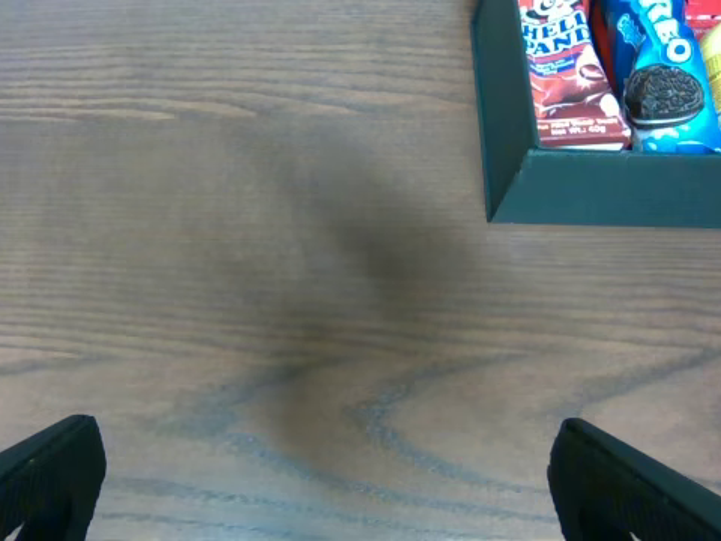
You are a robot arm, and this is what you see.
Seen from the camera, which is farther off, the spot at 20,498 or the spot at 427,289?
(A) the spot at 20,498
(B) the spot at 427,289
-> B
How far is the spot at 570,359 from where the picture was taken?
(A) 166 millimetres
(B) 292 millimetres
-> B
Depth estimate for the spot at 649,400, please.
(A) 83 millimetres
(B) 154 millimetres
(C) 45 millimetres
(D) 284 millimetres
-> D
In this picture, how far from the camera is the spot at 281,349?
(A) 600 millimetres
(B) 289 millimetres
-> B
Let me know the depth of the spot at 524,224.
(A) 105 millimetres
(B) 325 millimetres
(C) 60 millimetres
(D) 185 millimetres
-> B
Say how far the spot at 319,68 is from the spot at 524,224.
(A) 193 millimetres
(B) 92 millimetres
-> A
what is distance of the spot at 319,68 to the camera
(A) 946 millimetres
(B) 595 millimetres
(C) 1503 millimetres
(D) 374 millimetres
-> D
